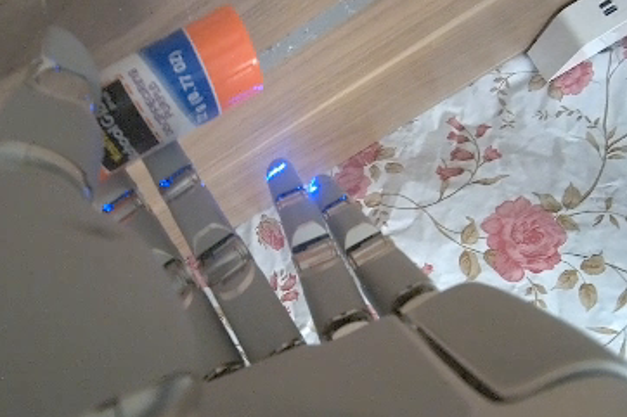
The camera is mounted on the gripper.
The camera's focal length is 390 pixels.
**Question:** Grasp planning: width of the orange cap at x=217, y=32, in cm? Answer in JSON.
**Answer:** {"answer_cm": 1.6}

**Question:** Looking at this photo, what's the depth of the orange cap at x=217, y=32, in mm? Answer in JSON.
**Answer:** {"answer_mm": 121}

